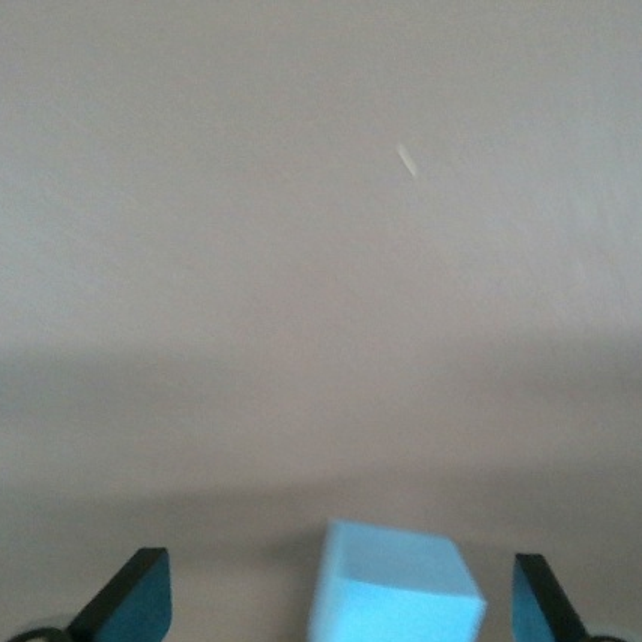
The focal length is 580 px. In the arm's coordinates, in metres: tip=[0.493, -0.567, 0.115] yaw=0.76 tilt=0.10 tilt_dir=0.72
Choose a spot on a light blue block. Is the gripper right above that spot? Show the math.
Light blue block: at (399, 605)
Where the gripper would land: (333, 480)
Gap right in the picture ≈ 0.021 m
Gap up in the picture ≈ -0.028 m
Picture right, in the arm's axes = (cos(yaw), sin(yaw)) = (cos(0.76), sin(0.76)) = (0.725, 0.689)
Picture up, in the arm's axes = (-sin(yaw), cos(yaw)) = (-0.689, 0.725)
Move = gap right × picture right + gap up × picture up = 0.021 × (0.725, 0.689) + (-0.028) × (-0.689, 0.725) = (0.035, -0.006) m
New position = tip + move = (0.493, -0.567) + (0.035, -0.006) = (0.528, -0.573) m
Length of the move = √(0.035² + (-0.006)²) = 0.036 m
Lined up (within 0.02 m)? 0.036 ≥ 0.02, so no
